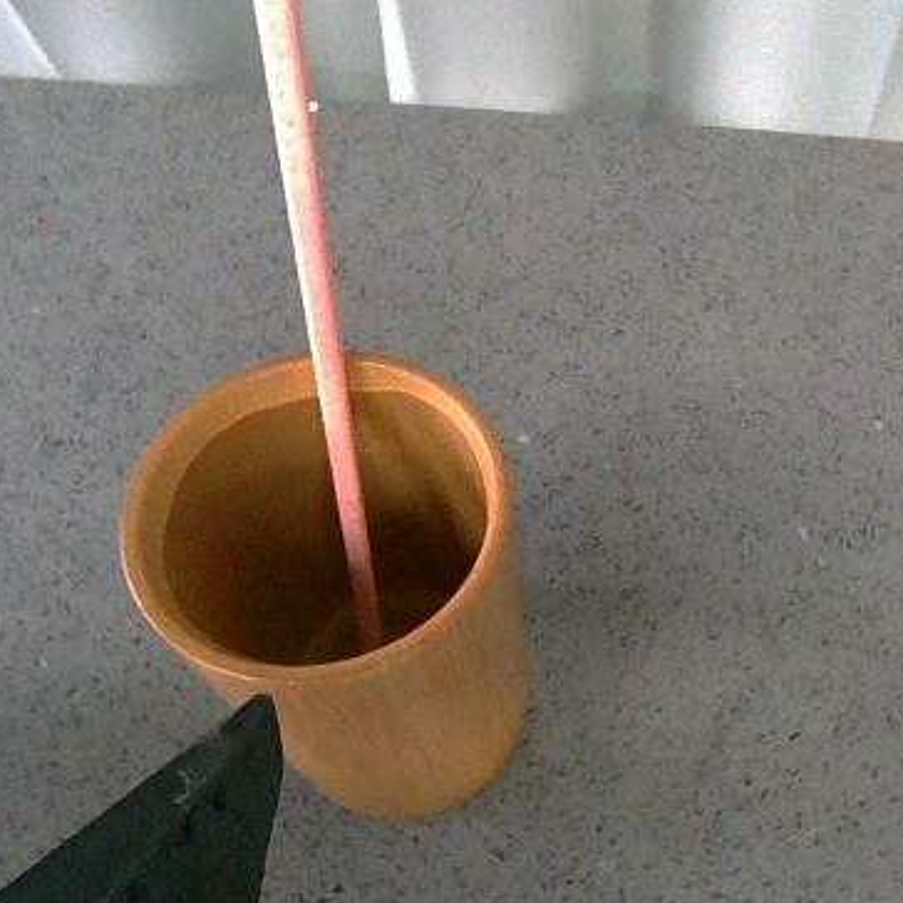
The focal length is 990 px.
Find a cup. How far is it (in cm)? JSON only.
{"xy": [398, 728], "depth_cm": 22.5}
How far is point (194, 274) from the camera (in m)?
0.412
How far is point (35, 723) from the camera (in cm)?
32.2
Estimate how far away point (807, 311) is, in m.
0.404
